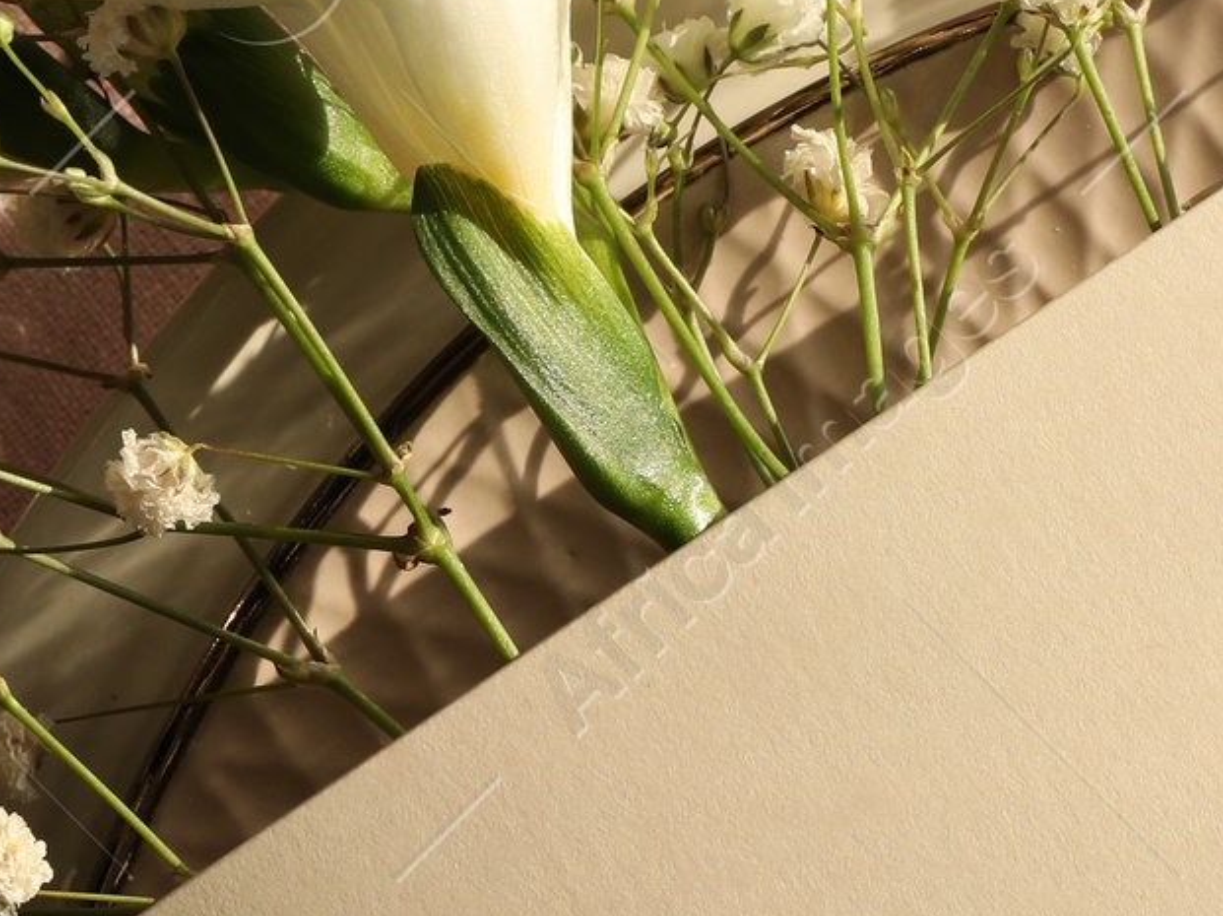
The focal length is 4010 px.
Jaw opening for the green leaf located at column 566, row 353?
The green leaf located at column 566, row 353 measures 9 millimetres across.
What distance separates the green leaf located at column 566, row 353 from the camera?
The green leaf located at column 566, row 353 appears at a camera distance of 258 millimetres.
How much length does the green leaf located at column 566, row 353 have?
Based on the photo, the length of the green leaf located at column 566, row 353 is estimated at 28 millimetres.
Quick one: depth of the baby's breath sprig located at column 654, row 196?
The depth at the baby's breath sprig located at column 654, row 196 is 273 millimetres.
